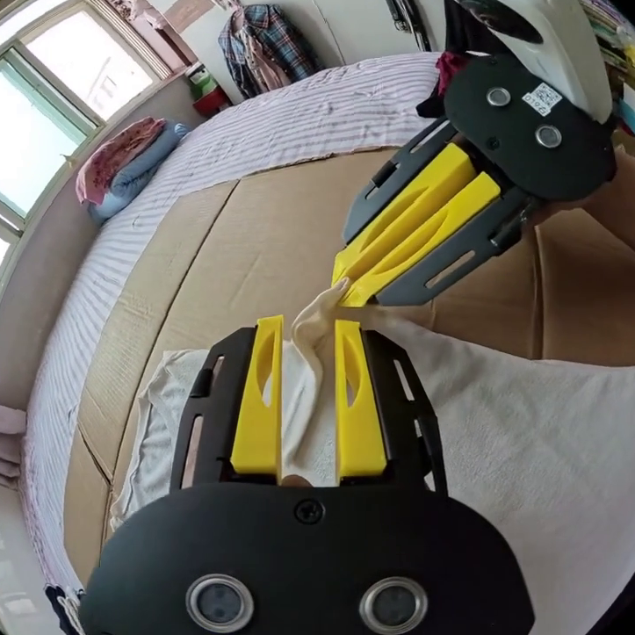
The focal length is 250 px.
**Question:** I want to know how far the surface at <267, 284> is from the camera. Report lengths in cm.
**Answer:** 41.1

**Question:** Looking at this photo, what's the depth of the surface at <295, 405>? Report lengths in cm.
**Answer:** 29.1

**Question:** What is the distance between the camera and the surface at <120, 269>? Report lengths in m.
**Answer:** 0.841

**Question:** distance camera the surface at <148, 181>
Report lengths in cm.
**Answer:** 129.5

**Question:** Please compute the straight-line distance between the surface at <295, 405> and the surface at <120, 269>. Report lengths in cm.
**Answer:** 103.1

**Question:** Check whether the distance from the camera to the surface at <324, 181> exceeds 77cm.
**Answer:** No

